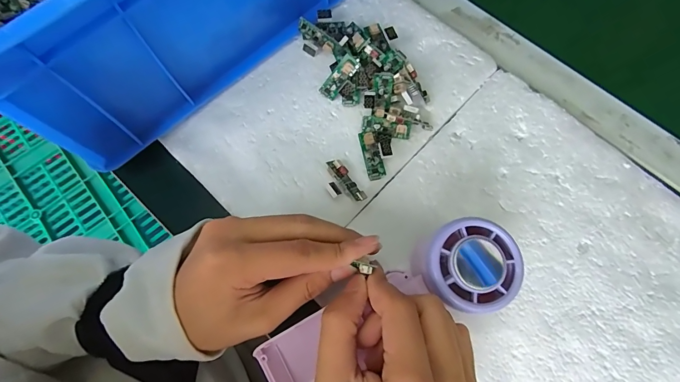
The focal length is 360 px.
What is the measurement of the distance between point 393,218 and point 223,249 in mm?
134

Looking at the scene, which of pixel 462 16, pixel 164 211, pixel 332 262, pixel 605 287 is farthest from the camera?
pixel 462 16

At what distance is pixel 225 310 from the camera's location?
201 mm

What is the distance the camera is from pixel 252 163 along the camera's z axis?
0.289 metres

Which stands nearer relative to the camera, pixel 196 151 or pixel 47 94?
pixel 47 94

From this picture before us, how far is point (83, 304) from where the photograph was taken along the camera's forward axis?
241mm

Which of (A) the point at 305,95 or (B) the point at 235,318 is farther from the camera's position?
(A) the point at 305,95

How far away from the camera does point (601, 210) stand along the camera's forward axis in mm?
276

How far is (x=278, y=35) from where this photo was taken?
12.48 inches

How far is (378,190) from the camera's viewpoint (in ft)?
0.940

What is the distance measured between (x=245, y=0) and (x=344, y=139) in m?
0.127

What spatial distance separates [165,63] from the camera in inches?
10.28

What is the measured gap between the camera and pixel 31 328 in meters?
0.238

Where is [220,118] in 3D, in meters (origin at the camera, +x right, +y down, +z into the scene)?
(-0.100, -0.061, 0.306)

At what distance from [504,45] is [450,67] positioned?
6.6 centimetres

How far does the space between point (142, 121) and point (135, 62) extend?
0.172 feet

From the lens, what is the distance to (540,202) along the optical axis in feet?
0.915

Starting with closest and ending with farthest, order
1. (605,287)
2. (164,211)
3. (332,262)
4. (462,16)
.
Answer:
1. (332,262)
2. (605,287)
3. (164,211)
4. (462,16)

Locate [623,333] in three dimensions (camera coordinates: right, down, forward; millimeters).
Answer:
(195, 98, 251)

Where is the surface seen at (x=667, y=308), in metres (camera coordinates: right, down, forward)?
(0.230, 0.083, 0.256)

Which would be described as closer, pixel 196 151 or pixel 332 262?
pixel 332 262

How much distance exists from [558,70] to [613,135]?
0.240ft

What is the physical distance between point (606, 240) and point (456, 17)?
233 mm
